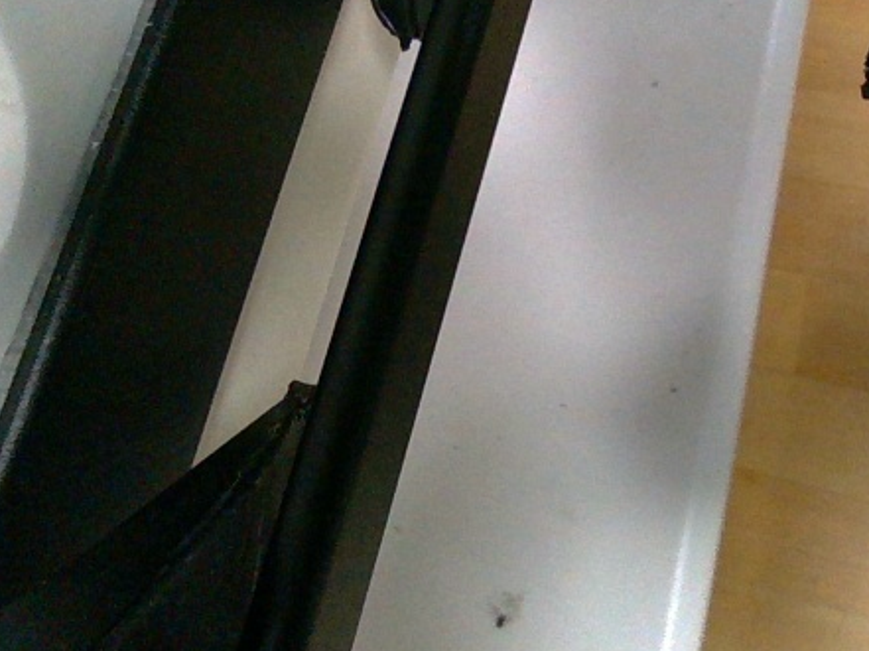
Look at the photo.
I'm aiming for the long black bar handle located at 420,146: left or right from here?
left

